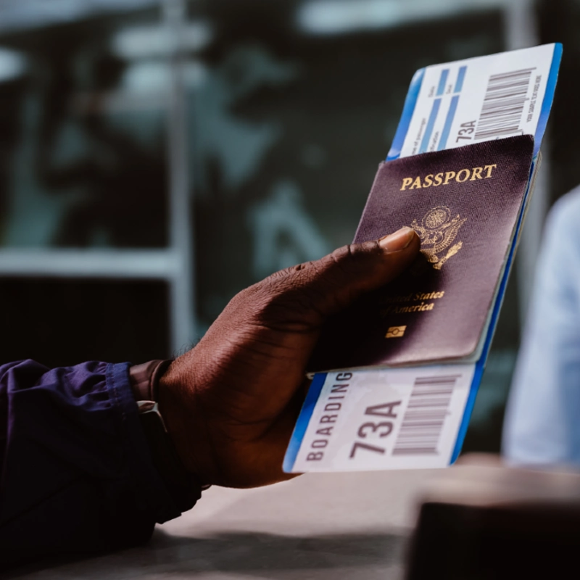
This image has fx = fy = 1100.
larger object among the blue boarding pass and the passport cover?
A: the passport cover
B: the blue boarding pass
B
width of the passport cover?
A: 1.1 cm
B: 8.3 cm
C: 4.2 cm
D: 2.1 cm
B
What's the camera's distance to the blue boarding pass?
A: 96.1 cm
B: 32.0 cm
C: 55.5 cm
C
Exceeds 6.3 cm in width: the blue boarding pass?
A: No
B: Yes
B
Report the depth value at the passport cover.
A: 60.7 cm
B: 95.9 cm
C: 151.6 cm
A
